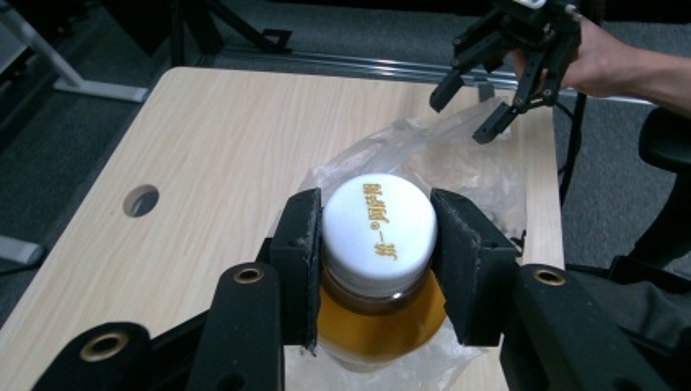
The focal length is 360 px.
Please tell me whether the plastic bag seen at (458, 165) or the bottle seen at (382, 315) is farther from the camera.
That would be the plastic bag.
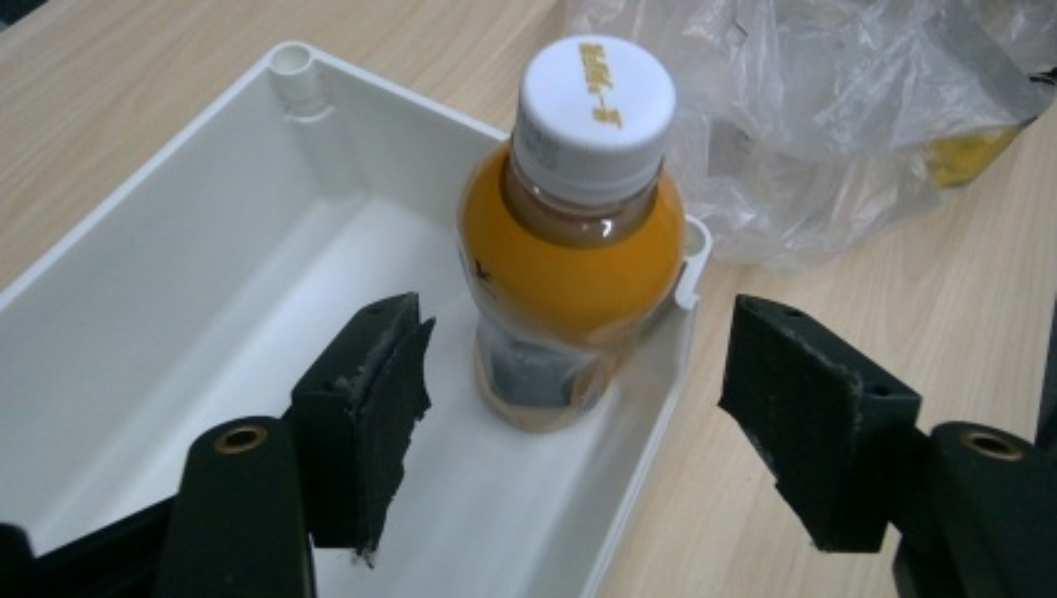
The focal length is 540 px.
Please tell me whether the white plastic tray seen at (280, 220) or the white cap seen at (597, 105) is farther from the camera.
That would be the white plastic tray.
